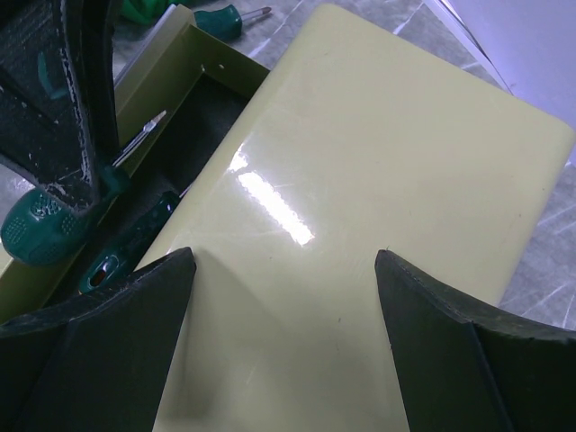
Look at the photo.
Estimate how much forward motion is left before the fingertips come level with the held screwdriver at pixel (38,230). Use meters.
0.012 m.

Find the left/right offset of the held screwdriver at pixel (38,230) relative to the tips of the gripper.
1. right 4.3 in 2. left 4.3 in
2

